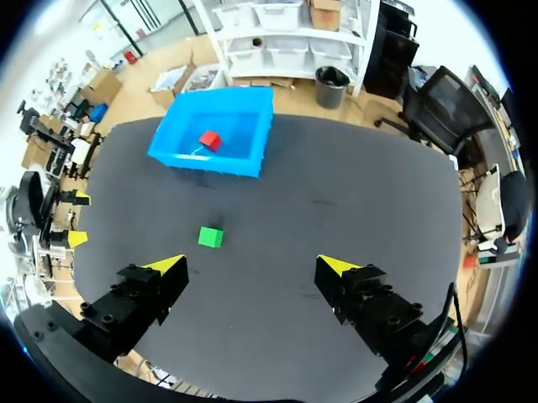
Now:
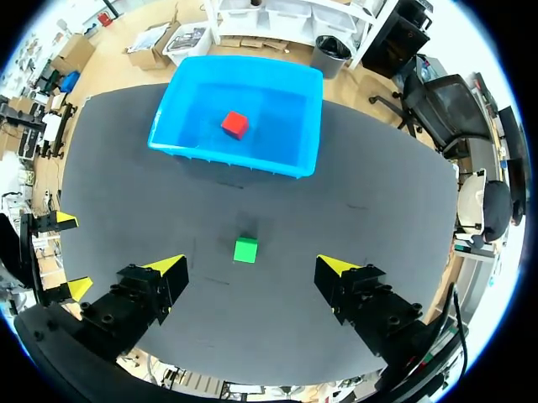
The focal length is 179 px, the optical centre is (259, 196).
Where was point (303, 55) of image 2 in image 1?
[307, 90]
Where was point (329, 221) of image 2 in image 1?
[290, 215]
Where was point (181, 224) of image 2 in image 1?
[168, 218]
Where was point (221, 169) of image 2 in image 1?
[201, 175]
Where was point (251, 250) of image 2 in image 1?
[211, 235]
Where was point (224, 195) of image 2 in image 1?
[200, 194]
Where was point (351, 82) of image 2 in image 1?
[356, 109]
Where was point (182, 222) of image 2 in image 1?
[169, 216]
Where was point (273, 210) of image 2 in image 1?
[237, 205]
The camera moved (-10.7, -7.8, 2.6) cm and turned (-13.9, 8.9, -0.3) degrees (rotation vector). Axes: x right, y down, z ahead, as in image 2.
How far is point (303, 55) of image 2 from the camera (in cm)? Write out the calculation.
In image 1: (307, 90)
Lens distortion: too large to triangulate
Depth by eye ≈ 101.1 cm
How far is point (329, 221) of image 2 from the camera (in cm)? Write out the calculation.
In image 1: (290, 215)
Lens distortion: too large to triangulate
Depth by eye ≈ 26.5 cm
